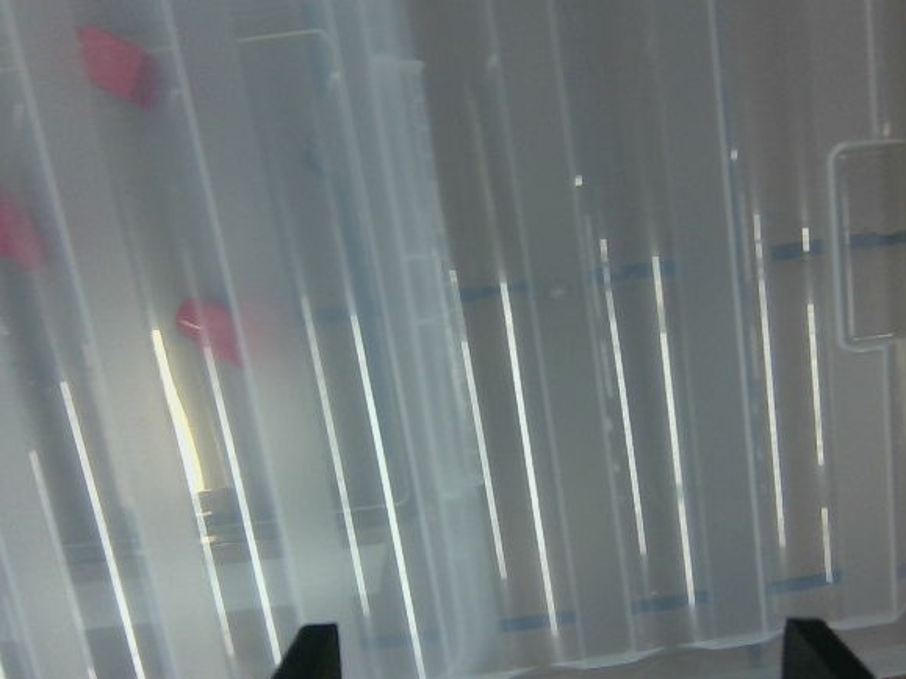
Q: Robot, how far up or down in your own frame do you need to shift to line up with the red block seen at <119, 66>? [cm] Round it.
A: up by 17 centimetres
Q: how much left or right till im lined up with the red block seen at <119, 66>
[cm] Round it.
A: left by 16 centimetres
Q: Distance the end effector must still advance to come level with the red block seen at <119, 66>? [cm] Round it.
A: 14 centimetres
